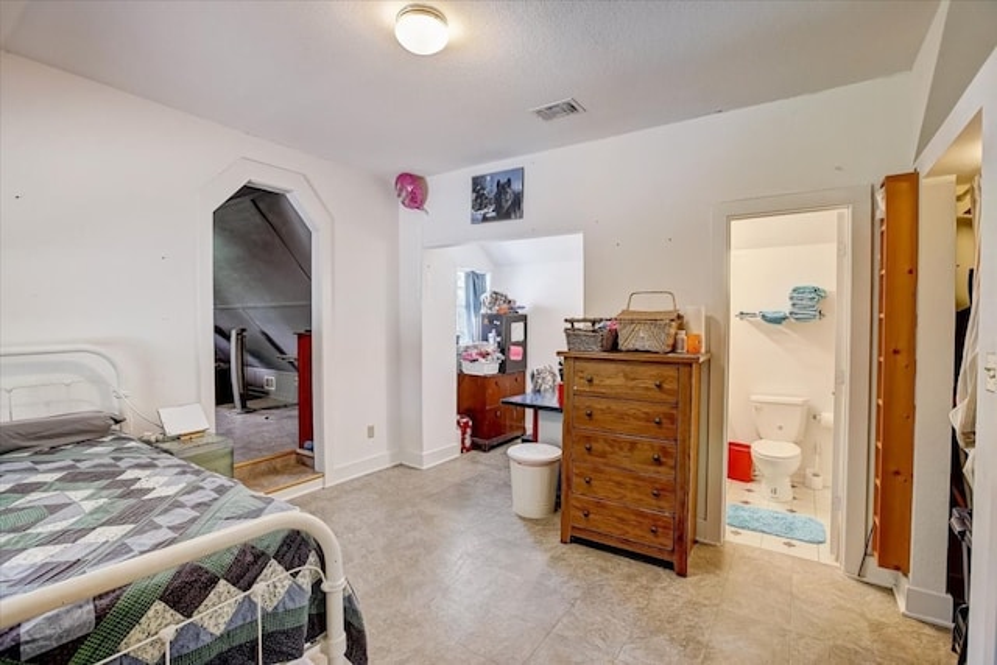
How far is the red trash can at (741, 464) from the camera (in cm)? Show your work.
Edges: (740, 442), (740, 482)
Real size ≈ 33.0 cm
Size in the image = 482 - 442 = 40 px
Focal length ≈ 460 px
Distance from the camera = focal length * real size / size in the image = 460 * 33.0 / 40 = 379.5 cm
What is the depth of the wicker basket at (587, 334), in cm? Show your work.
Edges: (564, 334), (617, 334)
Real size ≈ 31.7 cm
Size in the image = 617 - 564 = 53 px
Distance from the camera = focal length * real size / size in the image = 460 * 31.7 / 53 = 275.1 cm
